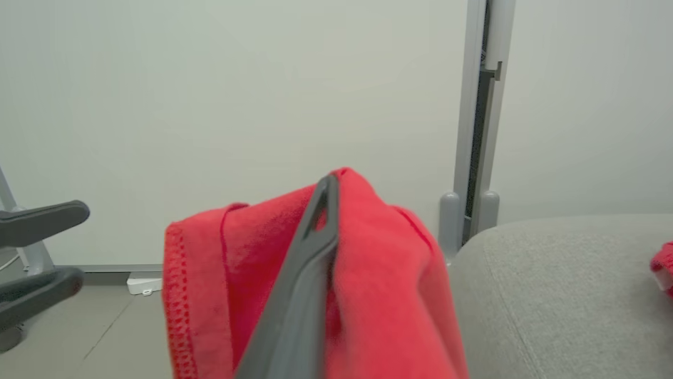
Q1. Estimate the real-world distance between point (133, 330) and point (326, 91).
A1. about 25.6 inches

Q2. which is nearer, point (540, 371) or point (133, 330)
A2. point (540, 371)

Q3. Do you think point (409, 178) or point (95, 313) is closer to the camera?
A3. point (409, 178)

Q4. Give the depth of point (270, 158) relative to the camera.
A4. about 27.6 inches

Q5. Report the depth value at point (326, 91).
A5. about 25.0 inches

